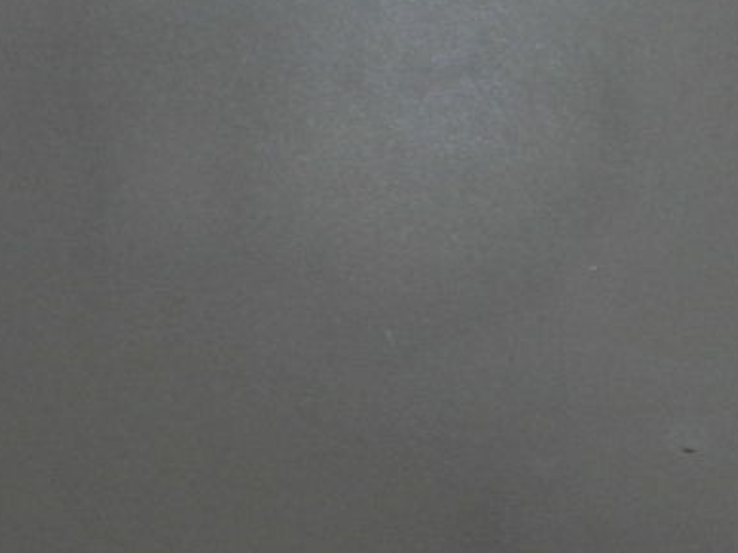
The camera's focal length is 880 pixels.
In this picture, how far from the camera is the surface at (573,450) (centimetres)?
About 21 cm
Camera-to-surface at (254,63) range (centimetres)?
About 23 cm
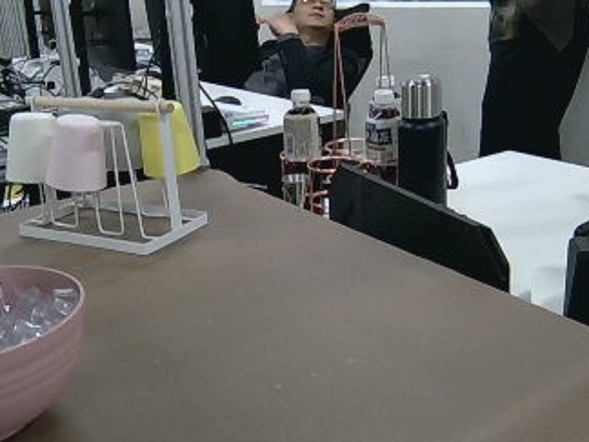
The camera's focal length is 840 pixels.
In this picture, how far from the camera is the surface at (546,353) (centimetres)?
About 72 cm
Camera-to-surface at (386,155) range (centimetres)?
About 133 cm
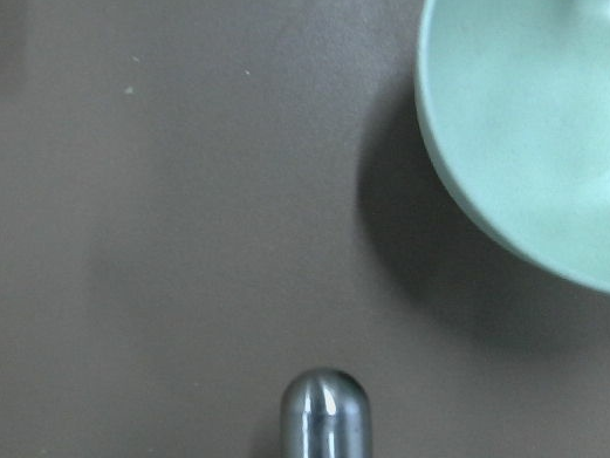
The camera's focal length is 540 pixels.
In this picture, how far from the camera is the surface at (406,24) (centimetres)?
About 22 cm
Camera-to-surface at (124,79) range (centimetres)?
About 21 cm
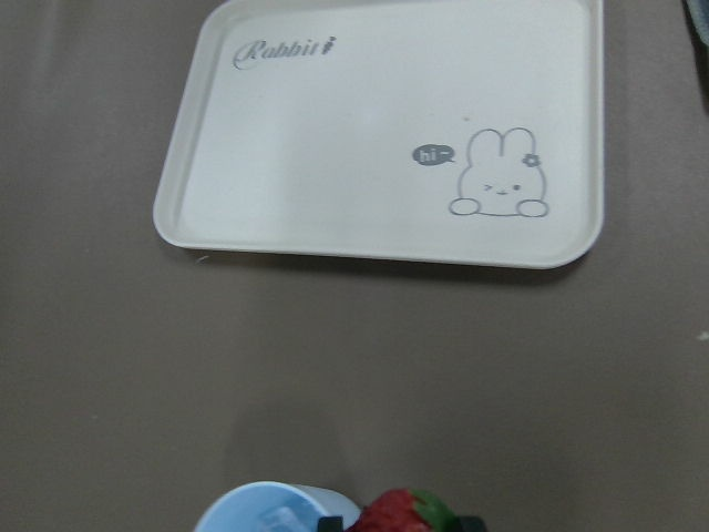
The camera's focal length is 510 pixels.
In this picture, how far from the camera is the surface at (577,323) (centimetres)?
About 29 cm
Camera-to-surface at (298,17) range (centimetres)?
About 44 cm
